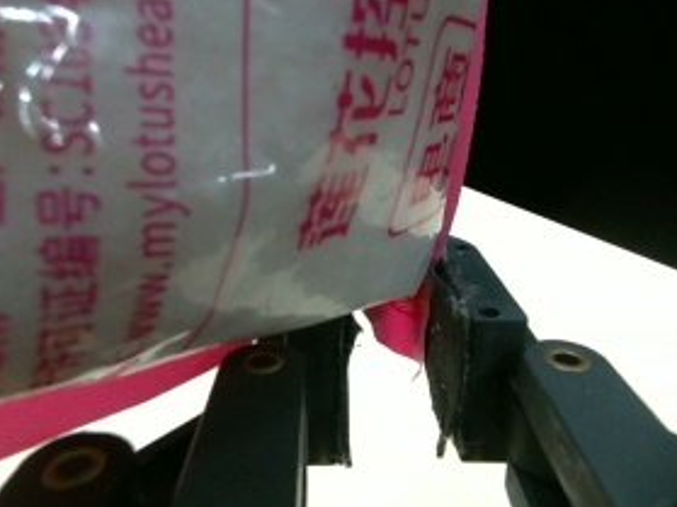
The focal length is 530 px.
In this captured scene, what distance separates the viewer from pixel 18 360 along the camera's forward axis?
0.177ft

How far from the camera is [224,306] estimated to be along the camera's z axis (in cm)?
6.7

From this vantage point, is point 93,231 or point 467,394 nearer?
point 93,231

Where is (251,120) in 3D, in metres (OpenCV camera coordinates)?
(-0.009, -0.014, 0.055)

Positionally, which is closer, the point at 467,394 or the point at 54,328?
the point at 54,328

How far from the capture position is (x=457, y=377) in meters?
0.08

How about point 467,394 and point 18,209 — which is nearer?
point 18,209

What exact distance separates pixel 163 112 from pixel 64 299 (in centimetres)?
2.1

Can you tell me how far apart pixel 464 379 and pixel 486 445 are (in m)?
0.01

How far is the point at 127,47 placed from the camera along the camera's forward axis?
0.152 feet

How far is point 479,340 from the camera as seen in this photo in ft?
0.25

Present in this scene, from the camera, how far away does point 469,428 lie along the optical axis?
0.261 feet

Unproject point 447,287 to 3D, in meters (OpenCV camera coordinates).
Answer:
(0.018, 0.006, 0.086)

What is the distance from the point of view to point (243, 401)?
0.210 ft

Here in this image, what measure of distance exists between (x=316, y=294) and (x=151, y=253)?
0.03m

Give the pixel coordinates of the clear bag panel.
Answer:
[129, 132]

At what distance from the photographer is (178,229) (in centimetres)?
5.6
